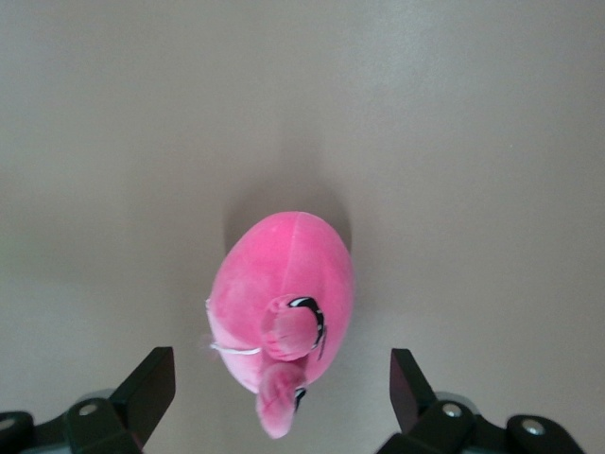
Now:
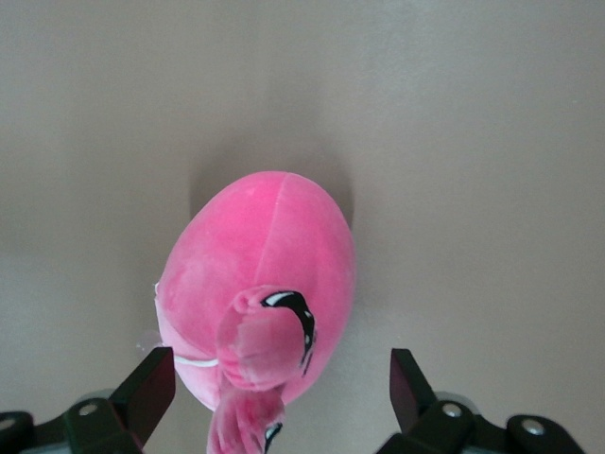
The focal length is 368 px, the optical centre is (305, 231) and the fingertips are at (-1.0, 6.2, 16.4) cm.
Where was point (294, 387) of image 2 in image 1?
[313, 368]
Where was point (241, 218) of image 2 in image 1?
[268, 249]
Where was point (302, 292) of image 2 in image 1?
[315, 298]
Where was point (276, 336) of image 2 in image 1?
[299, 324]
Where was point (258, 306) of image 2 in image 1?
[286, 307]
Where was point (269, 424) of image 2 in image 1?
[298, 387]
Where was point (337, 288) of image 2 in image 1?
[340, 295]
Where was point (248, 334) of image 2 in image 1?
[281, 323]
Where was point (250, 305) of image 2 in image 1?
[280, 307]
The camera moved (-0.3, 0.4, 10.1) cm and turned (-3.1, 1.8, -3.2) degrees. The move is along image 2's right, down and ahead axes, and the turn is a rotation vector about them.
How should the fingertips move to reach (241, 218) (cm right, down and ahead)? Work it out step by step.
Match in image 1: (268, 249)
Lens distortion: small
Without the rotation = (268, 249) rotated by (3.1, -1.8, 3.2) degrees = (256, 227)
Disparity in x = 256 - 241 = 15 px
Pixels from centre = 256 - 305 = -49 px
Depth = (focal length * move right - pixels from centre * move ahead) / disparity = (368 * (-0.3) - (-49) * 10.1) / 15 = (-110.4 - (-494.9)) / 15 = 384.5 / 15 = 25.6 cm
Right of the camera = (x - centre x) * depth / focal length = (241 - 305) * 25.6 / 368 = -4.5 cm
Down from the camera = (y - centre y) * depth / focal length = (218 - 231) * 25.6 / 368 = -0.9 cm
Offset = (right, down, depth) - fingertips = (-4.5, -0.9, 25.6) - (-1.0, 6.2, 16.4) = (-3.5, -7.1, 9.2) cm
If I closed now, would that point be between the fingertips? no
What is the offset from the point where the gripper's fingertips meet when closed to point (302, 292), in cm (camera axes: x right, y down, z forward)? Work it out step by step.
Match in image 1: (315, 298)
Lens distortion: small
Without the rotation = (315, 298) rotated by (3.1, -1.8, 3.2) degrees = (300, 278)
Disparity in y = 278 - 292 = -14 px
Pixels from centre = 278 - 231 = 47 px
Depth = (focal length * move down - pixels from centre * move ahead) / disparity = (368 * 0.4 - 47 * 10.1) / (-14) = (147.2 - 474.7) / (-14) = -327.5 / (-14) = 23.4 cm
Right of the camera = (x - centre x) * depth / focal length = (302 - 305) * 23.4 / 368 = -0.2 cm
Down from the camera = (y - centre y) * depth / focal length = (292 - 231) * 23.4 / 368 = 3.9 cm
Offset = (right, down, depth) - fingertips = (-0.2, 3.9, 23.4) - (-1.0, 6.2, 16.4) = (0.8, -2.3, 7.0) cm
If I closed now, would that point be between the fingertips? no
